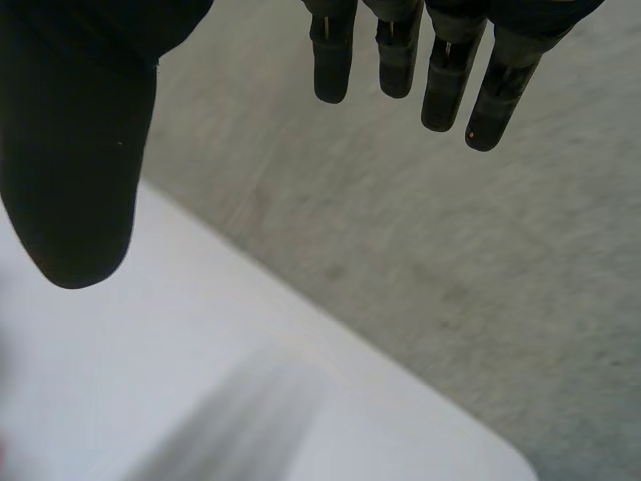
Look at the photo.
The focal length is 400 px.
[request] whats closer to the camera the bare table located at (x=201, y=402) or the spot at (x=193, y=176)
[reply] the bare table located at (x=201, y=402)
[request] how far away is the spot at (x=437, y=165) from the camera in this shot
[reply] 61.4 cm
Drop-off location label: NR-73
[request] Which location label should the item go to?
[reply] NR-73
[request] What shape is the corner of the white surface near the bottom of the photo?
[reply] The corner is rounded.
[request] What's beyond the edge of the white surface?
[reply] A grey, mottled floor is beyond the edge of the white surface.
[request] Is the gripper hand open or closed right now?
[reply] open, fingers extended
